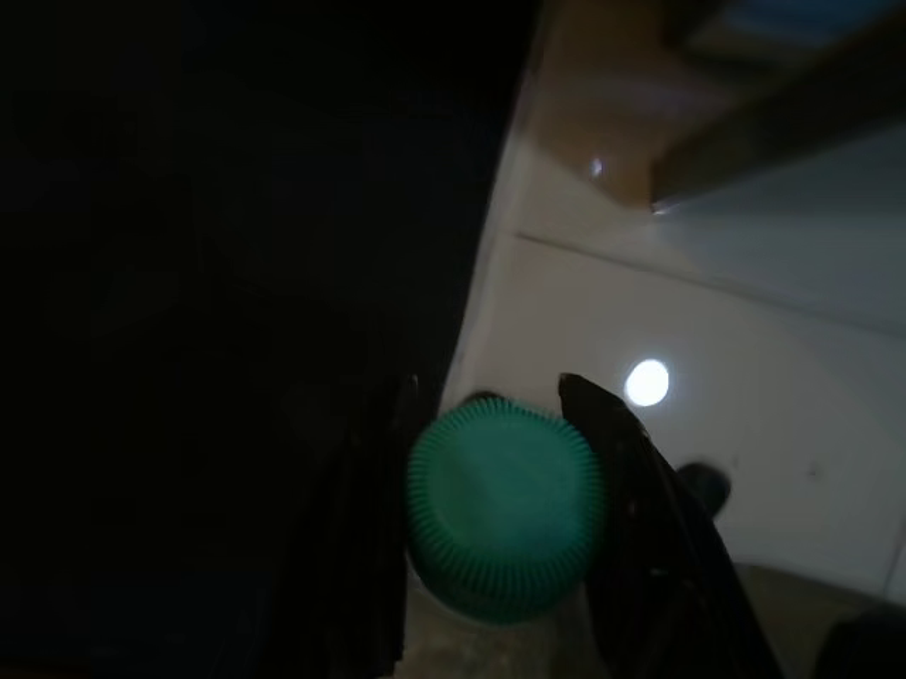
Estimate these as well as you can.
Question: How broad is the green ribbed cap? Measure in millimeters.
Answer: 28 mm

